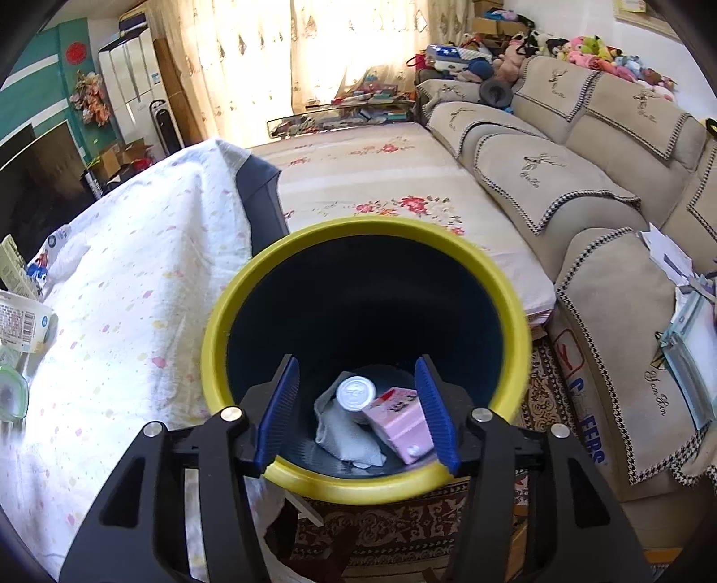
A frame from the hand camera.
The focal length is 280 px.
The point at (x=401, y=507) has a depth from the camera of 22.7 in.
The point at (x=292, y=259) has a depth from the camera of 9.9 in.
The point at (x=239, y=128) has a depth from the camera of 87.1 in.
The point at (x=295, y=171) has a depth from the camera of 59.5 in.
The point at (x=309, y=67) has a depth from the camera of 74.4 in.
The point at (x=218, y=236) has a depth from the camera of 11.6 in.
